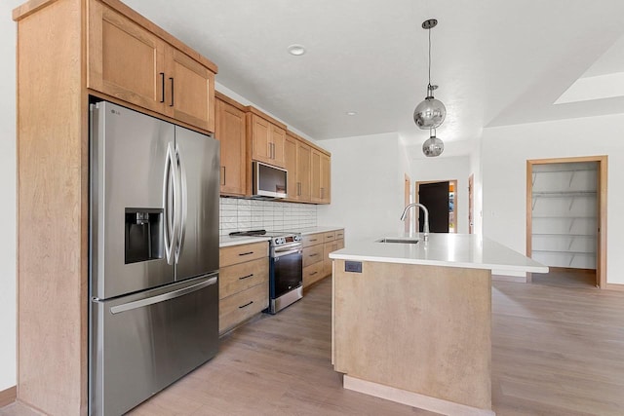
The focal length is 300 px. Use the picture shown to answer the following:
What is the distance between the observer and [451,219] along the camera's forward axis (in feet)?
27.3

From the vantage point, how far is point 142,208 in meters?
1.71

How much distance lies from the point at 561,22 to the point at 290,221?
3923 millimetres

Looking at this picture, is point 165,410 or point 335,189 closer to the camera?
point 165,410

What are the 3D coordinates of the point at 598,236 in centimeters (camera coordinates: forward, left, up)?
(464, -445, -44)

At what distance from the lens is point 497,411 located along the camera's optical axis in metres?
1.71

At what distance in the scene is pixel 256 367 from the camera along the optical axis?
2.18m

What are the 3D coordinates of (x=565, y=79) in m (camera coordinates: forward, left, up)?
(3.24, -2.76, 1.40)

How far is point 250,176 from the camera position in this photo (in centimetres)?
335

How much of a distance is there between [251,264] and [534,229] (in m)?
5.59

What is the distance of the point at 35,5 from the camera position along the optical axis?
163 cm

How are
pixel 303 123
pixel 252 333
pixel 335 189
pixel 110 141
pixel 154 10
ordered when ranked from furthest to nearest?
pixel 335 189, pixel 303 123, pixel 252 333, pixel 154 10, pixel 110 141

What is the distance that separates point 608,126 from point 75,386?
21.8 ft

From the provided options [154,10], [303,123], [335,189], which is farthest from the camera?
[335,189]

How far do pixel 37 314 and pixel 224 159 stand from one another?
6.12 ft

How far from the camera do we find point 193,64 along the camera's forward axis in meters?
2.18

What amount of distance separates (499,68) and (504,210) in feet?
9.16

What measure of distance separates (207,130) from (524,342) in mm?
3202

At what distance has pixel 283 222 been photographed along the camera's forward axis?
4.79 metres

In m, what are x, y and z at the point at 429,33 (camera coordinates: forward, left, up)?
(2.38, -0.94, 1.39)

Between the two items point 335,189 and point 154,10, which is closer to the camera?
point 154,10

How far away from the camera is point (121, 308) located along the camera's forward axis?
159 centimetres

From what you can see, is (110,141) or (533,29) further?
(533,29)
